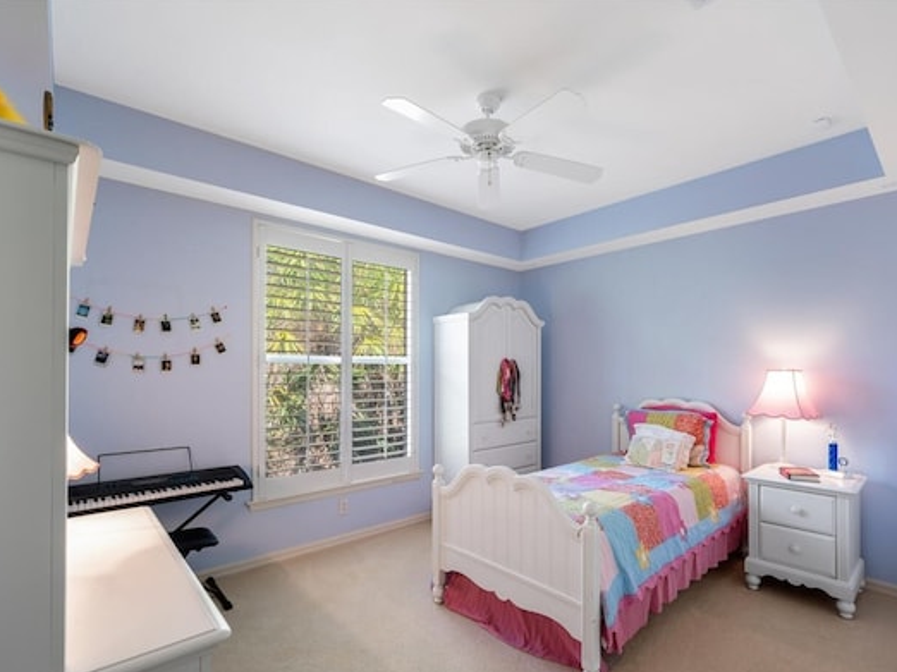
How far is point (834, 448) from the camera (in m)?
2.935
